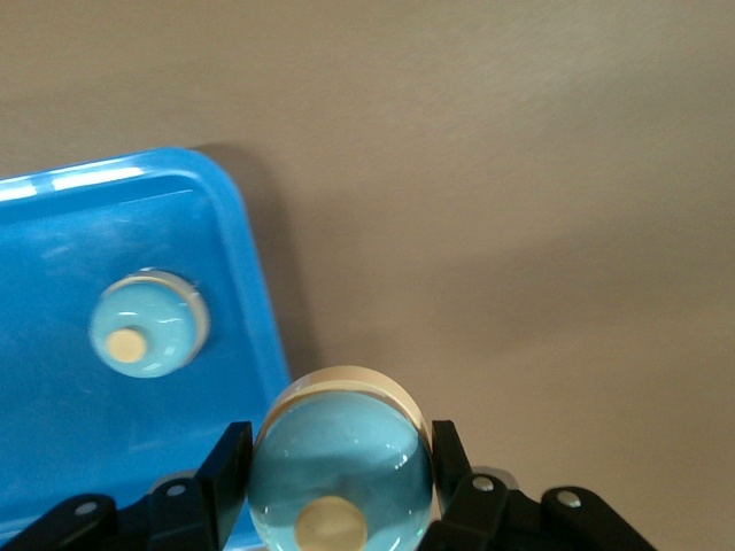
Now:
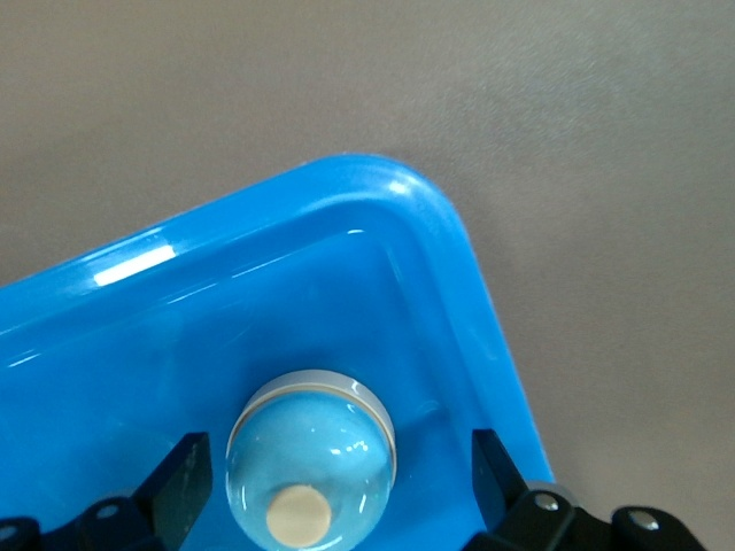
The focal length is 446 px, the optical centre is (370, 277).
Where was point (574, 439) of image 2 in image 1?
[319, 340]
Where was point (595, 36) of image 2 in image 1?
[358, 93]
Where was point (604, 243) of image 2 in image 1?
[349, 224]
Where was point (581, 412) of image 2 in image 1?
[325, 325]
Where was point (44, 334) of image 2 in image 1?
out of view
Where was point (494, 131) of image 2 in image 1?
[288, 141]
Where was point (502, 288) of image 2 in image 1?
[282, 240]
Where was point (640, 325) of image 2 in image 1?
[366, 278]
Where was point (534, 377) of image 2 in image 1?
[297, 298]
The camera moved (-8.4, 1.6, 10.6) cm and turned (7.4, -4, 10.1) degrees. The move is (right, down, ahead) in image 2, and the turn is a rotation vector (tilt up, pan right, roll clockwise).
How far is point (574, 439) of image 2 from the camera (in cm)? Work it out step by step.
In image 1: (319, 340)
Lens distortion: small
Corrected for the turn = (319, 340) rotated by (-7.4, 4, -10.1) degrees = (366, 405)
Parallax in x = 366 - 574 = -208 px
Pixels from centre = 366 - 370 = -4 px
Depth = (focal length * move right - pixels from centre * move ahead) / parallax = (446 * (-8.4) - (-4) * 10.6) / (-208) = (-3746.4 - (-42.4)) / (-208) = -3704 / (-208) = 17.8 cm
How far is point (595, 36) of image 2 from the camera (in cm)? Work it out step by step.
In image 1: (358, 93)
Lens distortion: small
Corrected for the turn = (358, 93) rotated by (-7.4, 4, -10.1) degrees = (363, 159)
Parallax in x = 363 - 595 = -232 px
Pixels from centre = 363 - 370 = -7 px
Depth = (focal length * move right - pixels from centre * move ahead) / parallax = (446 * (-8.4) - (-7) * 10.6) / (-232) = (-3746.4 - (-74.2)) / (-232) = -3672.2 / (-232) = 15.8 cm
